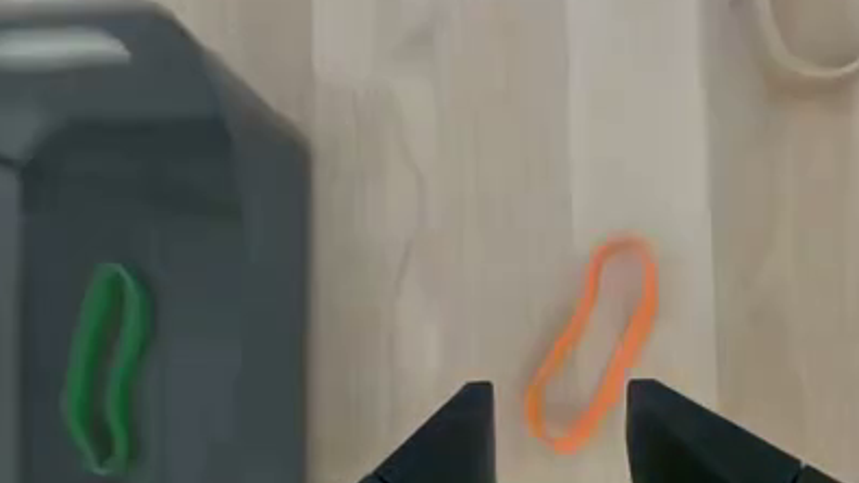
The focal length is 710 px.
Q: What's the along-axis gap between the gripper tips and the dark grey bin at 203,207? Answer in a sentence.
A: In the pointing direction, the distance still to close between the jaws and the dark grey bin is 16.0cm.
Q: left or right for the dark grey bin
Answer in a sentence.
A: Compared with the jaws, the dark grey bin is off to the left.
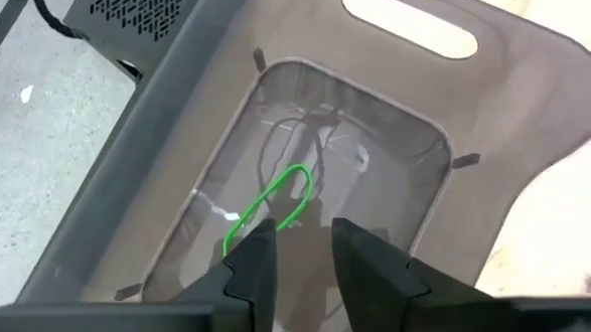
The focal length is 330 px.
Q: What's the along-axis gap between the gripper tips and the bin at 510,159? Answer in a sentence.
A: In the pointing direction, the distance still to close between the jaws and the bin at 510,159 is 7.4cm.
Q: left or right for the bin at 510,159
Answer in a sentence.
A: Compared with the jaws, the bin at 510,159 is off to the right.
